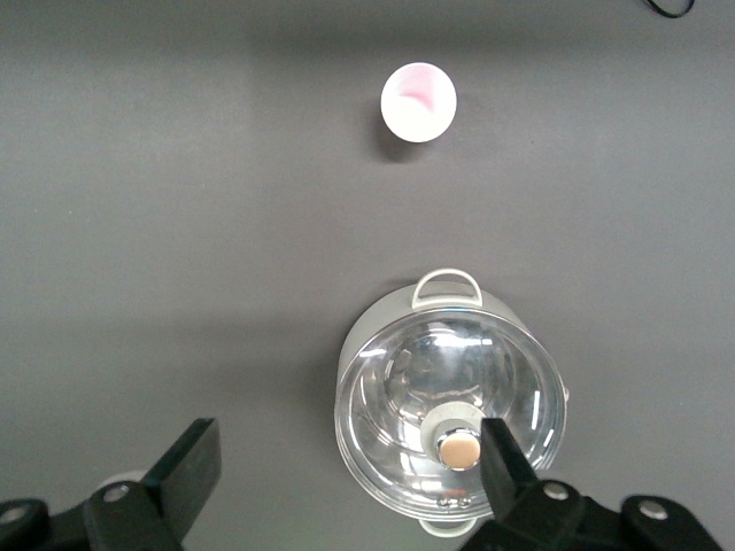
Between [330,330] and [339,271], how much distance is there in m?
0.078

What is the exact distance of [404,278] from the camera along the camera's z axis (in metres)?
0.564

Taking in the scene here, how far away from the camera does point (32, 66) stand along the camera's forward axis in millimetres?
516

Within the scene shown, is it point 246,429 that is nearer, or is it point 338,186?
point 338,186

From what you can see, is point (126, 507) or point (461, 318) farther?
point (461, 318)

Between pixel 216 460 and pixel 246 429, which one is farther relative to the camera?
pixel 246 429

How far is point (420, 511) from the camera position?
1.540 ft

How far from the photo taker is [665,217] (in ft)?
1.810

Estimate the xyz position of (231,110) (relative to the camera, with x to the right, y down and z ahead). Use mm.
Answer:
(-165, -198, 525)

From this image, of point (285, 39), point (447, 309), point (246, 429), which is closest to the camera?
point (447, 309)

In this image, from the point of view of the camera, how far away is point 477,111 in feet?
1.732

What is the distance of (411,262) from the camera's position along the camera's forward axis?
22.07 inches

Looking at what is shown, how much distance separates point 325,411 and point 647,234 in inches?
18.64

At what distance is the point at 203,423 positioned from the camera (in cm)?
14.6

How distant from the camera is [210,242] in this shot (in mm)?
554

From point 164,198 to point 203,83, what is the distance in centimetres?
14.5

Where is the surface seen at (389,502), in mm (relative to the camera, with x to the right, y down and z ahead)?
(20, 239, 468)

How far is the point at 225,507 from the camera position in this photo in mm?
625

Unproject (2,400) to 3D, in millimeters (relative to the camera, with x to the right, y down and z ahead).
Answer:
(-495, 166, 593)

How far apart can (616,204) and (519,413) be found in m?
0.284

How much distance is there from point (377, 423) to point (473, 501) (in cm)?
13.4

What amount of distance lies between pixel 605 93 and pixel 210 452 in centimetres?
57.5

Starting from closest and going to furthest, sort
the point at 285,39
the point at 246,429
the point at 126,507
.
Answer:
the point at 126,507
the point at 285,39
the point at 246,429
